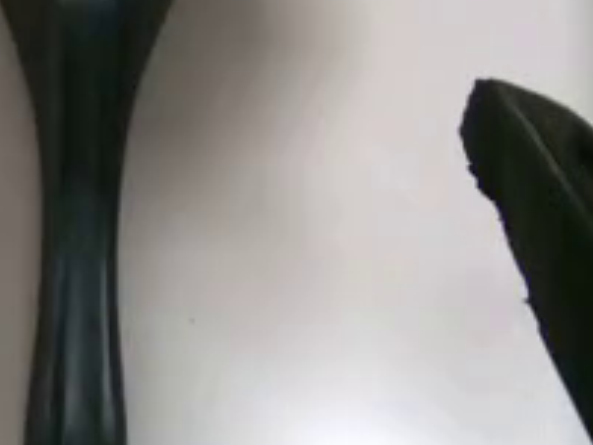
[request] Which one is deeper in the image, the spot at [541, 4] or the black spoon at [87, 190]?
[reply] spot at [541, 4]
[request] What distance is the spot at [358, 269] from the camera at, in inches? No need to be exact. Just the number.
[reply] 9
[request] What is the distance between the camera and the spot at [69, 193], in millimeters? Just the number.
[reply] 191
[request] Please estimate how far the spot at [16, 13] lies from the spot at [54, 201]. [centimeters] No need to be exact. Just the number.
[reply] 4
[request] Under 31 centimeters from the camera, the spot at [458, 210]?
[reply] Yes.
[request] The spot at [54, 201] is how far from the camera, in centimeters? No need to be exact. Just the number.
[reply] 19
